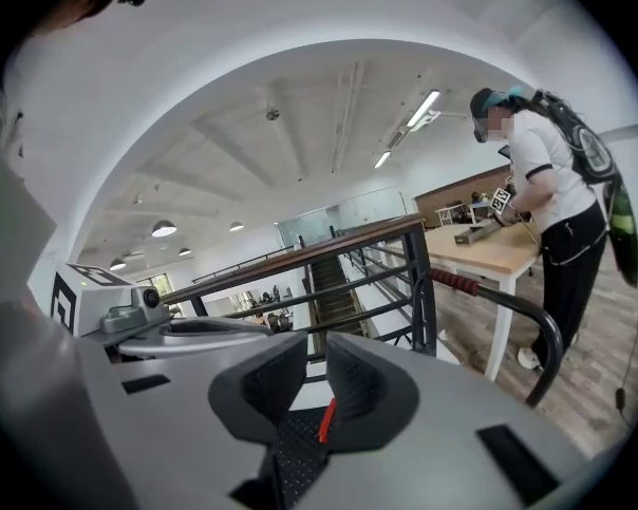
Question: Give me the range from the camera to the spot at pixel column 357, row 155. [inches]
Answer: 206.8 in.

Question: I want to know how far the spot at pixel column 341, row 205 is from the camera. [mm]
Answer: 6246 mm.

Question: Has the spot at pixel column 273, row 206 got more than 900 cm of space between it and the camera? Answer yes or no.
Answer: No.

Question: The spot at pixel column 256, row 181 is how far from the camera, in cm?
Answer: 540.9 cm.

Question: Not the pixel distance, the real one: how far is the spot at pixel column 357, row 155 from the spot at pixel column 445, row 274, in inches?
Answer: 243.3 in.

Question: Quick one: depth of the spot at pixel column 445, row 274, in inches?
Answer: 16.1 in.

